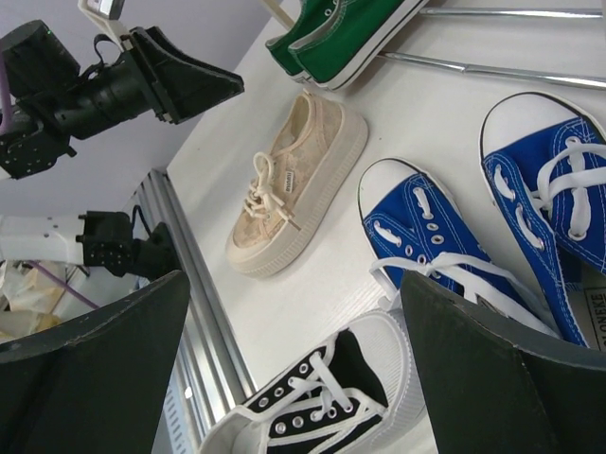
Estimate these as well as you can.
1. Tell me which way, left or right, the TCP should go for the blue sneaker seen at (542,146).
right
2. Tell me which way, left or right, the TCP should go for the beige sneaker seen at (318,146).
right
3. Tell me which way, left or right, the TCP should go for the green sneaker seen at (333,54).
right
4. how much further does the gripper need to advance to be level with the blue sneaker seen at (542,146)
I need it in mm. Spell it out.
one hundred forty-six millimetres
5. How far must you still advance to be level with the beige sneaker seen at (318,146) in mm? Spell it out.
two hundred sixty-four millimetres
